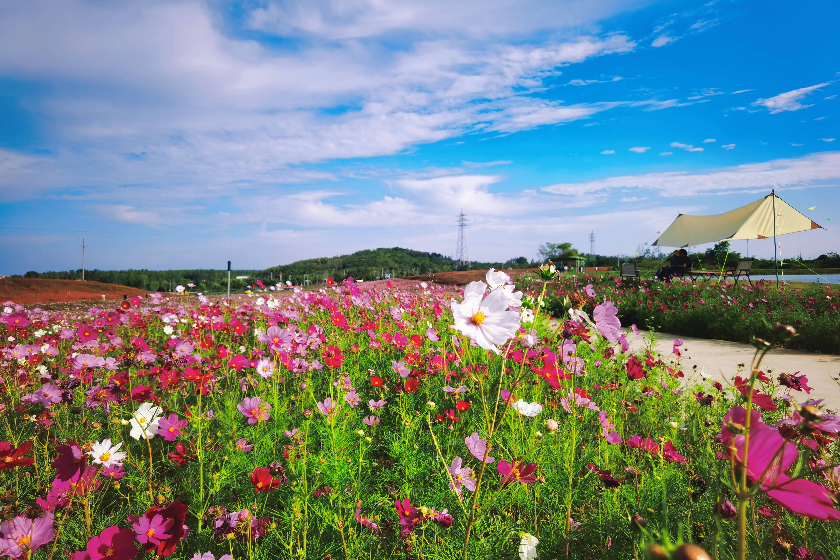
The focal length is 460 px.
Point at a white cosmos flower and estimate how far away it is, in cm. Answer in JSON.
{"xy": [485, 316], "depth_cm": 49.1}
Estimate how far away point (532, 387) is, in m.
0.68
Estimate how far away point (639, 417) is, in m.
0.66
